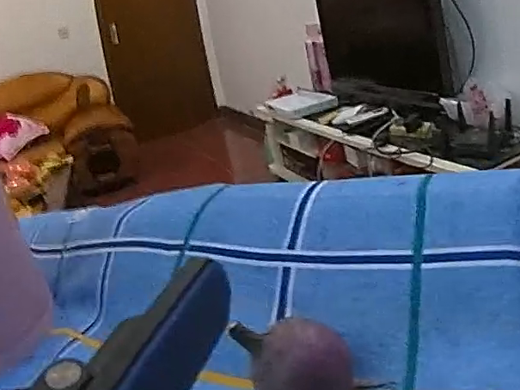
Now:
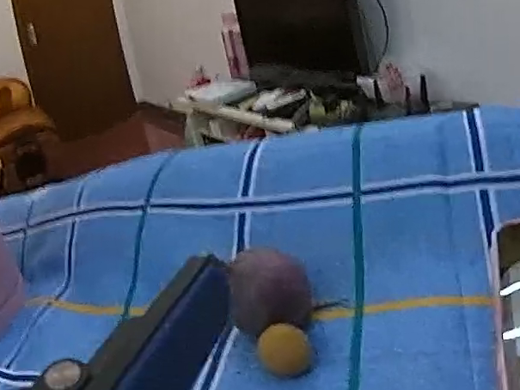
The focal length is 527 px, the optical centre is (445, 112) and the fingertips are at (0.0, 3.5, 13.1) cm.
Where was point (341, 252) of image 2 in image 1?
[393, 326]
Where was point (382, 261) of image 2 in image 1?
[439, 341]
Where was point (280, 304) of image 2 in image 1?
[314, 387]
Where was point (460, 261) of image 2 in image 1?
out of view
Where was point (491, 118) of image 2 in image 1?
out of view
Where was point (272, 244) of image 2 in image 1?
[314, 312]
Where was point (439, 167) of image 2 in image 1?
[515, 234]
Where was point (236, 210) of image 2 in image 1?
[281, 263]
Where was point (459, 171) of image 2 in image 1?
out of view
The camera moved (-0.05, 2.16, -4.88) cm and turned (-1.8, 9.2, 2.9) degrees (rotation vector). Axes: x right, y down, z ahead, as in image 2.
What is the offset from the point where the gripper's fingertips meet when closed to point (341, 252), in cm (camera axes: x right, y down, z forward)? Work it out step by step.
Same point in image 1: (393, 326)
Lens distortion: too large to triangulate
Estimated depth ~ 30.3 cm
Right of the camera ~ -6.2 cm
Down from the camera ~ 8.4 cm
Offset = (right, down, depth) - fingertips = (-6.2, 8.4, 30.3) - (0.0, 3.5, 13.1) = (-6.2, 4.9, 17.2) cm
Is that point where the fingertips would close? no
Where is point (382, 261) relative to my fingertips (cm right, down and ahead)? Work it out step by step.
Same point in image 1: (439, 341)
Lens distortion: too large to triangulate
Estimated depth ~ 29.8 cm
Right of the camera ~ -3.6 cm
Down from the camera ~ 8.7 cm
Offset = (right, down, depth) - fingertips = (-3.6, 8.7, 29.8) - (0.0, 3.5, 13.1) = (-3.6, 5.2, 16.7) cm
Is that point where the fingertips would close? no
